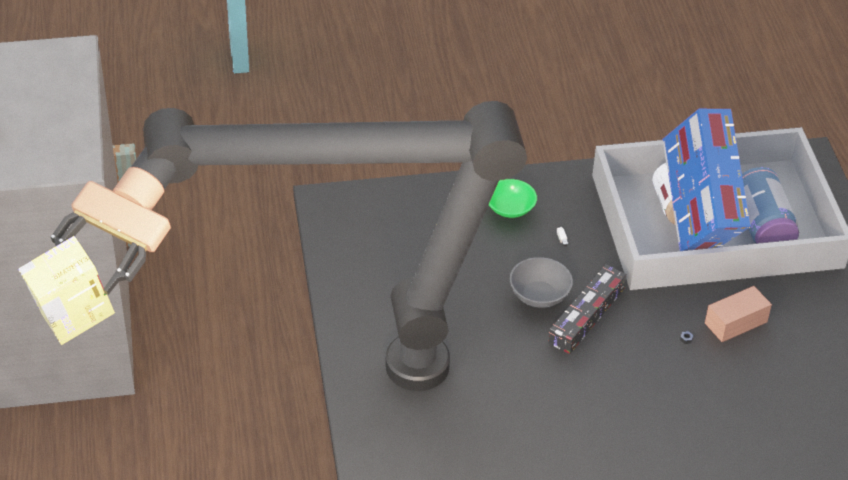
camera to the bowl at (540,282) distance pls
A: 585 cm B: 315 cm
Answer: B
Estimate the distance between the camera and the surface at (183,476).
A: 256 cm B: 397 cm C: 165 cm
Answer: B
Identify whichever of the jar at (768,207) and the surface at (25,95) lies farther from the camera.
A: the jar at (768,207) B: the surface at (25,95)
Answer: B
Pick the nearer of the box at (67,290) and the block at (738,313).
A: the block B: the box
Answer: B
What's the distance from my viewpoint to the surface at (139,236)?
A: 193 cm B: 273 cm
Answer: B
